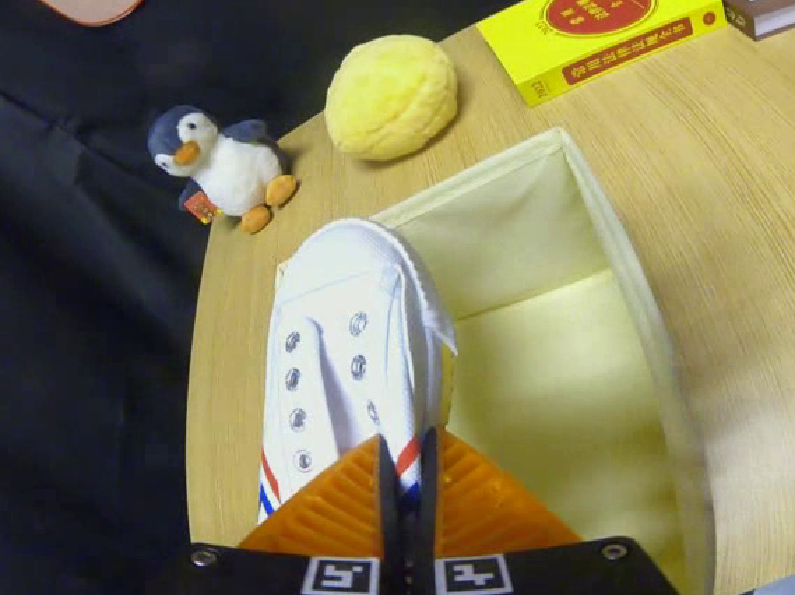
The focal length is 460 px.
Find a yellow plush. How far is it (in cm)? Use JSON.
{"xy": [394, 87], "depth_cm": 44.7}
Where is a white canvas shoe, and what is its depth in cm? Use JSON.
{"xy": [351, 362], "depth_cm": 15.3}
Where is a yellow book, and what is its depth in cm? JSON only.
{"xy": [623, 10], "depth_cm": 39.9}
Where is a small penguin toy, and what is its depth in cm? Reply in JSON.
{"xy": [232, 164], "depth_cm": 59.8}
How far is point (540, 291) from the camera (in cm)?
34.2
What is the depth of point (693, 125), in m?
0.34
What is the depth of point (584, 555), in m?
0.06
